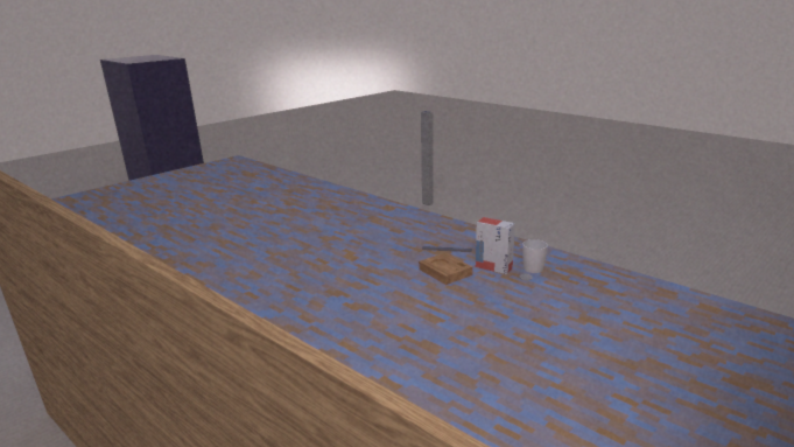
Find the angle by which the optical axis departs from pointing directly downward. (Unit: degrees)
69

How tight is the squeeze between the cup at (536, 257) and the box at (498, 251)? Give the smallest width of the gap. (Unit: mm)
18

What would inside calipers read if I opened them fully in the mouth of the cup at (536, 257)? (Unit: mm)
47

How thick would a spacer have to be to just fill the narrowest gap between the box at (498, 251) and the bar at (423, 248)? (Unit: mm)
51

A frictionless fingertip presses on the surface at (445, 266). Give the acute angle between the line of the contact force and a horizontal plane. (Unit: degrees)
84

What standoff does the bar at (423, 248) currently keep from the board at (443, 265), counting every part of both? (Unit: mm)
50

